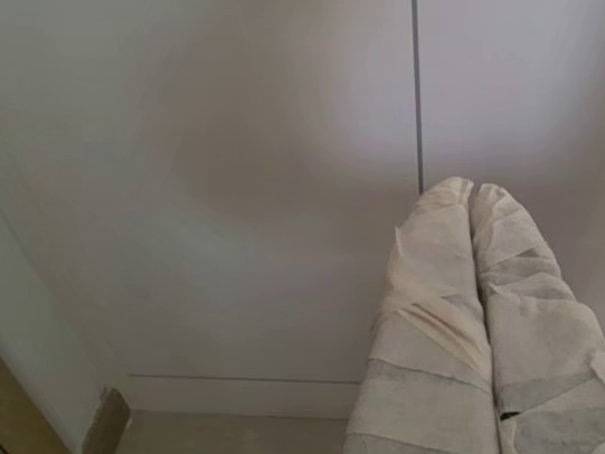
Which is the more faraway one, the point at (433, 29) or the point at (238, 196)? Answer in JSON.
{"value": "point at (238, 196)"}

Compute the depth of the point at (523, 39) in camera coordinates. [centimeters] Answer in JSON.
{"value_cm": 64.3}

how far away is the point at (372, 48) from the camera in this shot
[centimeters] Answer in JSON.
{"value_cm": 68.0}

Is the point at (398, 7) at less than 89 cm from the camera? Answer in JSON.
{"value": true}

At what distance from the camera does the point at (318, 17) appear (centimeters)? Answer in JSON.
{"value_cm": 66.6}

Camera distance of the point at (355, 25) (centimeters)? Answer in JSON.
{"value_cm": 66.4}

